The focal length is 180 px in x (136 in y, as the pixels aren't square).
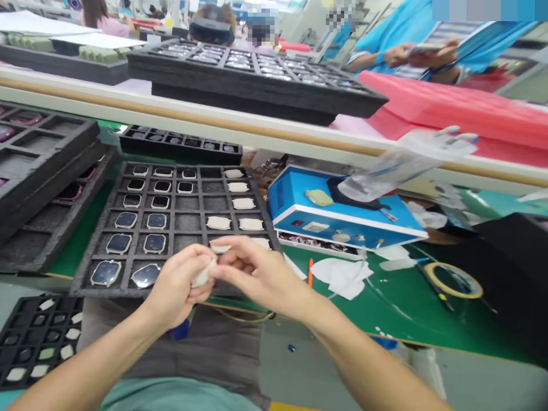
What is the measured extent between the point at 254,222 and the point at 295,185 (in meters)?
0.14

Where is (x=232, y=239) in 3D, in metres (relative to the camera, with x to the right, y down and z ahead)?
(-0.048, 0.057, 0.230)

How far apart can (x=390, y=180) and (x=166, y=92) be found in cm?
45.6

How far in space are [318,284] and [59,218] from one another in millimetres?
526

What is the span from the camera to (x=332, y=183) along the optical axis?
49.0 centimetres

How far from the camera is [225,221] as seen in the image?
0.40 meters

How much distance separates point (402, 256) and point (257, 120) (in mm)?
571

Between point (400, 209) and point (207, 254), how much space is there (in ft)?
1.44

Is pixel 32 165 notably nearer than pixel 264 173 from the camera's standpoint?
Yes

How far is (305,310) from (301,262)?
247mm

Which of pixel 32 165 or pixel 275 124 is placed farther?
pixel 275 124

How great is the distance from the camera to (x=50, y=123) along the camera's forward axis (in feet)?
0.70

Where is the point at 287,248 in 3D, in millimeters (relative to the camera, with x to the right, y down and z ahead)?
(25, 127, 457)

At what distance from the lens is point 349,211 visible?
1.451ft

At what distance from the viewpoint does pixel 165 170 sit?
444 mm

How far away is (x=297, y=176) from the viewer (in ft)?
1.54

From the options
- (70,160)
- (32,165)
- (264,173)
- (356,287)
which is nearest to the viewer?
(32,165)

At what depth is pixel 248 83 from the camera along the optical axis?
320 mm

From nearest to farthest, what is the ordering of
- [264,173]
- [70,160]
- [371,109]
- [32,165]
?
[32,165] → [70,160] → [371,109] → [264,173]

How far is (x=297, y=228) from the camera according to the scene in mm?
494

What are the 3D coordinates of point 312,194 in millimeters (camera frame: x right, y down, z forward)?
(66, -26, 418)

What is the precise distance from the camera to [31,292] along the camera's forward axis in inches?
19.20

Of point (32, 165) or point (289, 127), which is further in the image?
point (289, 127)
